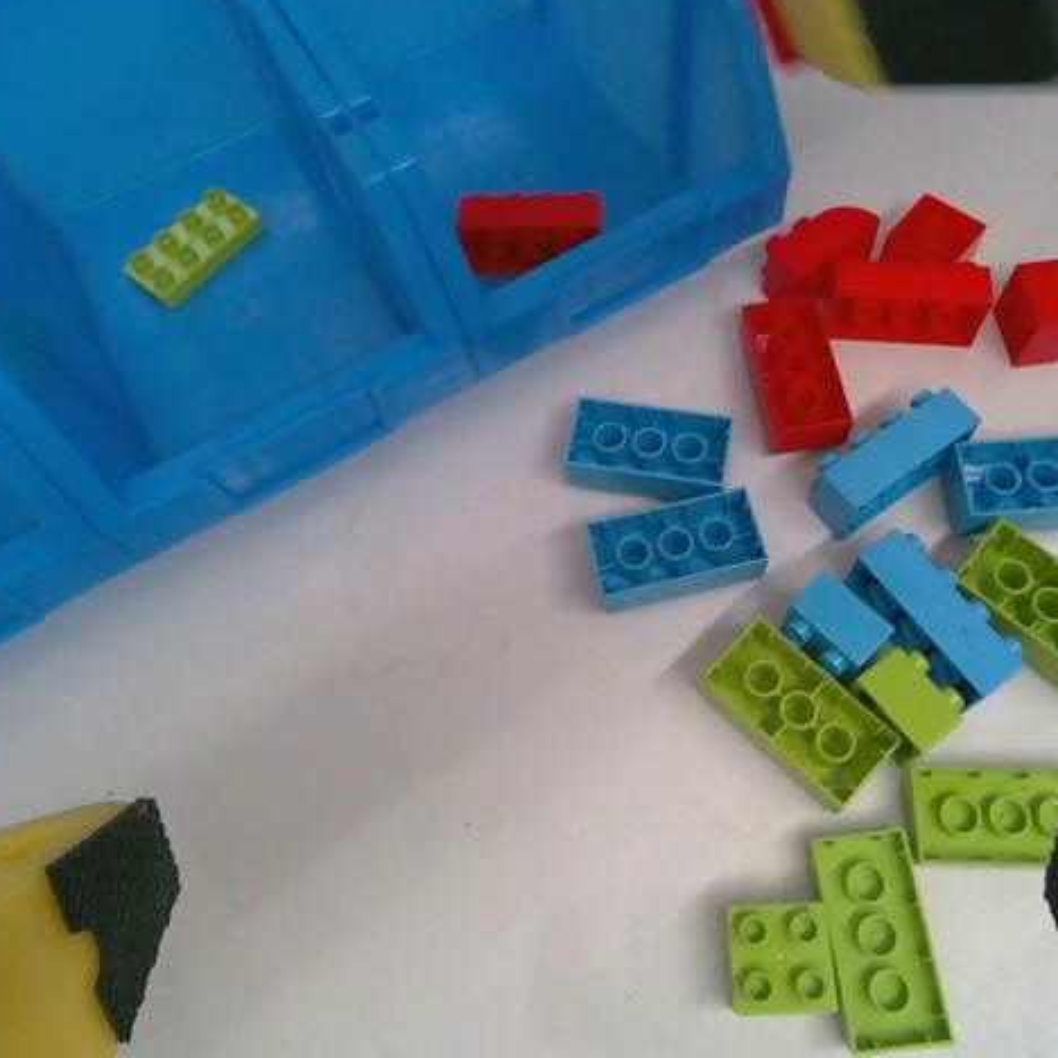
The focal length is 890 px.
In a left-right mirrored copy of this photo, which side shows the studs-up lime brick at column 213, row 231, left or right?
=> right
Should I tell a person facing the camera to turn to their right from the studs-up lime brick at column 213, row 231 to find the light blue lego at column 661, row 453?
=> no
After mirroring the image horizontally, which of the two has the larger x coordinate, the blue brick at column 887, row 464 or the light blue lego at column 661, row 453?
=> the light blue lego
Reading the image from its top edge downward, does the studs-up lime brick at column 213, row 231 come after the light blue lego at column 661, row 453?
=> no
